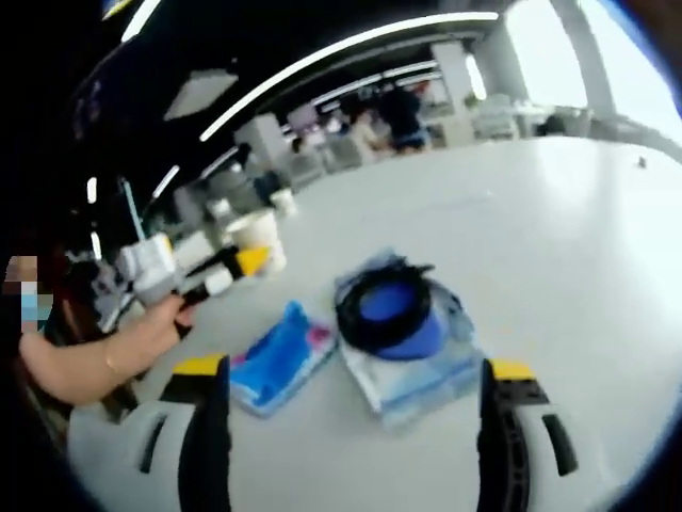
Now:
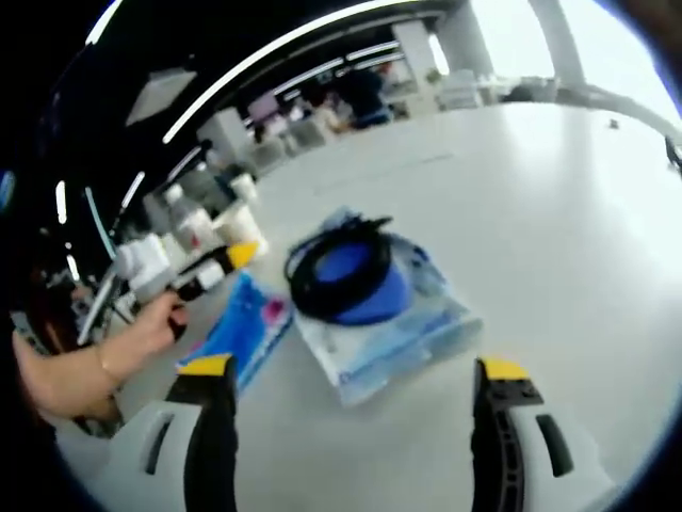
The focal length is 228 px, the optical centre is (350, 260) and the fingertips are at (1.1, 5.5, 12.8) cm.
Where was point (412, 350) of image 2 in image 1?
[442, 387]
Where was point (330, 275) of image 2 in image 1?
[376, 314]
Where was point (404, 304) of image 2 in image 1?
[438, 346]
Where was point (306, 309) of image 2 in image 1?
[351, 341]
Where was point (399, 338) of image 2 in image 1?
[432, 376]
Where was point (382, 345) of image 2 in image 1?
[417, 380]
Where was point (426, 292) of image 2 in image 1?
[458, 338]
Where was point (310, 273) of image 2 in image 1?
[355, 308]
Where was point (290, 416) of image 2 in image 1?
[329, 433]
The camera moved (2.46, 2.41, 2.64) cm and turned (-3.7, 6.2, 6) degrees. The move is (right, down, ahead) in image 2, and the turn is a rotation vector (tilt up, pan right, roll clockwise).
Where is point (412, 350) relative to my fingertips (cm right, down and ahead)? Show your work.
Same point in image 1: (442, 387)
Lens distortion: too large to triangulate
Estimated depth: about 13.1 cm
Right of the camera: about 3.9 cm
Down from the camera: about 5.6 cm
Offset = (right, down, depth) - fingertips = (3.9, 5.6, 13.1) - (1.1, 5.5, 12.8) = (2.8, 0.1, 0.3) cm
Would the fingertips close on that exact spot? maybe
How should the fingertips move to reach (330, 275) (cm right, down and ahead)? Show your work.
Same point in image 1: (376, 314)
Lens distortion: small
Corrected for the turn = (376, 314) rotated by (3.7, -6.2, -6) degrees = (356, 297)
Parallax in x = 356 - 330 = 26 px
Pixels from centre = 356 - 350 = 6 px
Depth = (focal length * move right - pixels from centre * move ahead) / parallax = (228 * 2.46 - 6 * 2.64) / 26 = (560.88 - 15.84) / 26 = 545.04 / 26 = 21.0 cm
Right of the camera = (x - centre x) * depth / focal length = (330 - 350) * 21.0 / 228 = -1.8 cm
Down from the camera = (y - centre y) * depth / focal length = (275 - 260) * 21.0 / 228 = 1.4 cm
Offset = (right, down, depth) - fingertips = (-1.8, 1.4, 21.0) - (1.1, 5.5, 12.8) = (-2.9, -4.1, 8.2) cm
Would the fingertips close on that exact spot? no
